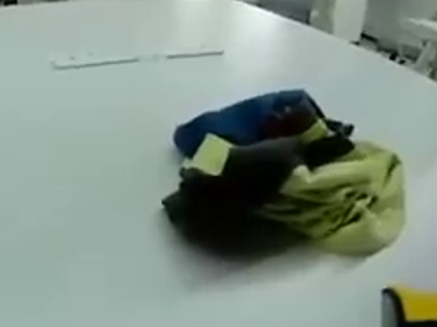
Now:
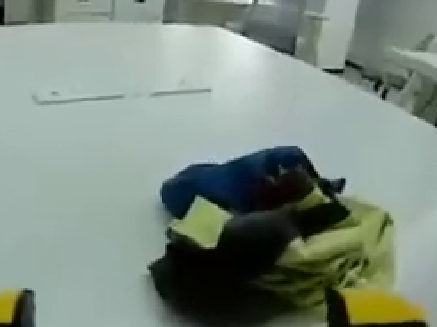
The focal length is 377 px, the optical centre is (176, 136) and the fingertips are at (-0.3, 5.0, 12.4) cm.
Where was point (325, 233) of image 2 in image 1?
[331, 164]
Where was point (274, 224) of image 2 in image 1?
[278, 154]
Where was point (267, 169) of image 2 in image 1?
[274, 108]
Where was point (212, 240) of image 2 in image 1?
[218, 168]
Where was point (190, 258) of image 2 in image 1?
[204, 191]
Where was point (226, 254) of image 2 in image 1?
[231, 181]
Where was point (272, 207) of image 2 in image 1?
[277, 137]
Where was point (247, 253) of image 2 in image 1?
[251, 180]
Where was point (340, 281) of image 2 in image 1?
[347, 213]
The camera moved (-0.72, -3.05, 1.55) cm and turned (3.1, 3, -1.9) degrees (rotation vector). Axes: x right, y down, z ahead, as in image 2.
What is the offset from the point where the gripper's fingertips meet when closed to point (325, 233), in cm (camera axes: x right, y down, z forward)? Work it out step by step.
Same point in image 1: (331, 164)
Lens distortion: too large to triangulate
Estimated depth ≈ 24.6 cm
Right of the camera ≈ 10.6 cm
Down from the camera ≈ 6.9 cm
Offset = (right, down, depth) − fingertips = (10.6, 6.9, 24.6) − (-0.3, 5.0, 12.4) = (10.9, 1.9, 12.2) cm
Would closing now pinch that exact spot? no
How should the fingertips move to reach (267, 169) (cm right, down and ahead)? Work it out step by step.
Same point in image 1: (274, 108)
Lens distortion: small
Corrected for the turn = (274, 108) rotated by (-3.1, -3, 1.9) degrees = (254, 132)
Parallax in y = 132 − 169 = -37 px
Pixels from centre = 132 − 136 = -4 px
Depth = (focal length × move down − pixels from centre × move ahead) ÷ parallax = (377 × (-3.05) − (-4) × 1.55) ÷ (-37) = (-1149.85 − (-6.2)) ÷ (-37) = -1143.65 ÷ (-37) = 30.9 cm
Right of the camera ≈ 7.6 cm
Down from the camera ≈ 2.8 cm
Offset = (right, down, depth) − fingertips = (7.6, 2.8, 30.9) − (-0.3, 5.0, 12.4) = (7.9, -2.2, 18.5) cm
Would closing now pinch that exact spot? no
